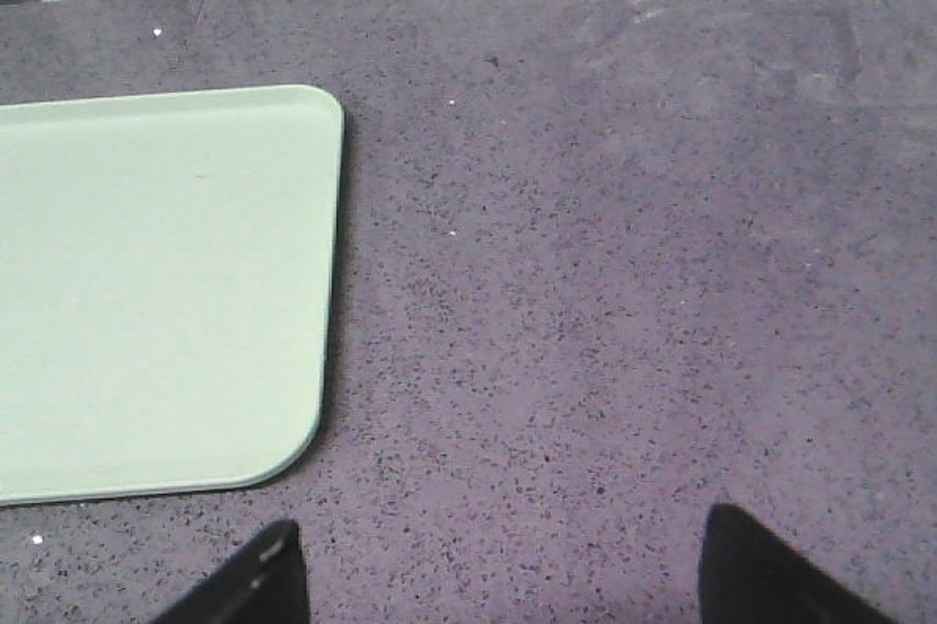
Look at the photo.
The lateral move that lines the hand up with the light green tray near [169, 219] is 7.4 in left.
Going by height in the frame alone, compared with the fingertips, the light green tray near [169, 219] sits higher.
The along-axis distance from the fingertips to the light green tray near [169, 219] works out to 13.0 in.
